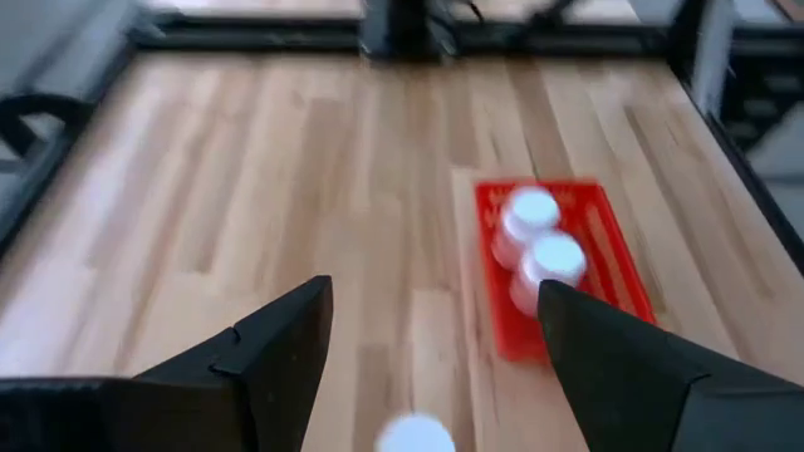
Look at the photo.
Input: In gripper-forward terms, how far away is the basket @ [623, 271] from the tips? Don't use digits.
Output: nineteen centimetres
Input: Say whether the basket @ [623, 271] is left of the gripper.
Output: nope
